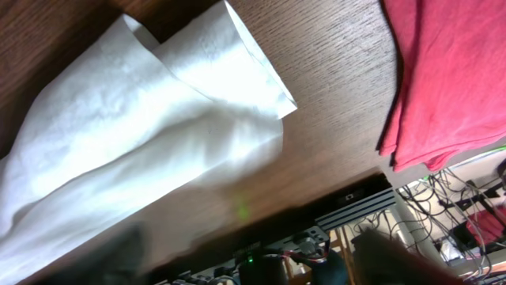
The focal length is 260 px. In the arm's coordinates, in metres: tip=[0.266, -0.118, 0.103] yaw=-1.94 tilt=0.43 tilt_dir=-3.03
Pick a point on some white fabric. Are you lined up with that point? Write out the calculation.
White fabric: pixel (155, 112)
Spot straight below the gripper: (221, 96)
Error right in the picture ≈ -0.040 m
Error up in the picture ≈ -0.006 m
Picture right, in the arm's axes = (cos(yaw), sin(yaw)) = (cos(-1.94), sin(-1.94)) = (-0.361, -0.933)
Picture up, in the arm's axes = (-sin(yaw), cos(yaw)) = (0.933, -0.361)
Move = error right × picture right + error up × picture up = -0.040 × (-0.361, -0.933) + (-0.006) × (0.933, -0.361) = (0.009, 0.039) m
Goal = tip + move = (0.266, -0.118) + (0.009, 0.039) = (0.275, -0.079) m
Distance to move = √(0.009² + 0.039²) = 0.040 m
Lined up (within 0.02 m)? 0.040 ≥ 0.02, so no
